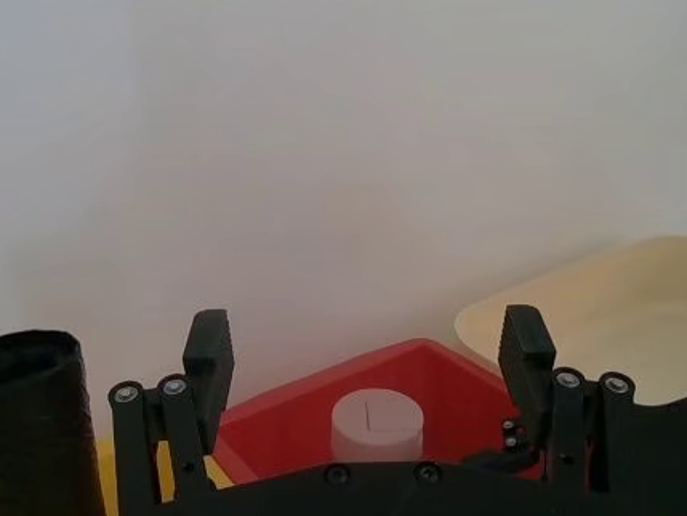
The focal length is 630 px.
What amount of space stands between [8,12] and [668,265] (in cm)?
61.6

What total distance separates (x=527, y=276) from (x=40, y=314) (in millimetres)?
422

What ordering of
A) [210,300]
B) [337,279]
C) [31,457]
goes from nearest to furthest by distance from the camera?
[31,457], [210,300], [337,279]

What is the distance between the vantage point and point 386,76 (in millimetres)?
424

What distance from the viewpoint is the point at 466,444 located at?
0.44 m

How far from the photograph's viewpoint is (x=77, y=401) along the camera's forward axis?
22.4cm

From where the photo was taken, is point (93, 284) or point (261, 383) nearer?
point (93, 284)

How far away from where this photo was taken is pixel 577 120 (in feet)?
1.82

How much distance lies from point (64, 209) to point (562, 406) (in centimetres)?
26.5

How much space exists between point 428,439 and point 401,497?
1.197ft

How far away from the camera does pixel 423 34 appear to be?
0.43 m

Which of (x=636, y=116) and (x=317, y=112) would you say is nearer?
(x=317, y=112)

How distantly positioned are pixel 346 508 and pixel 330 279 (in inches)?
13.17

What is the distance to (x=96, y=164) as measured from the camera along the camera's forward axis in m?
0.33

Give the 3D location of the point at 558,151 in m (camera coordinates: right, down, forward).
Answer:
(0.188, -0.093, 0.554)

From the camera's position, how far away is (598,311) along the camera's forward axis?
0.60 meters

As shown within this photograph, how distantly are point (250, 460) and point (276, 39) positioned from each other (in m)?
0.25

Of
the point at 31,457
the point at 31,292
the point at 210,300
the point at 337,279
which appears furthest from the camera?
the point at 337,279

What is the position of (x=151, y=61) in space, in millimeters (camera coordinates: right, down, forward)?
(-99, -101, 328)

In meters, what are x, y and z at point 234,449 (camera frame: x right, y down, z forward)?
(-0.065, 0.114, 0.373)

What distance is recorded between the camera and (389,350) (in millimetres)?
454

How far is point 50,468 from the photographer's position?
21.5cm

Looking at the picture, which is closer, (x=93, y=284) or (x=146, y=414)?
(x=146, y=414)
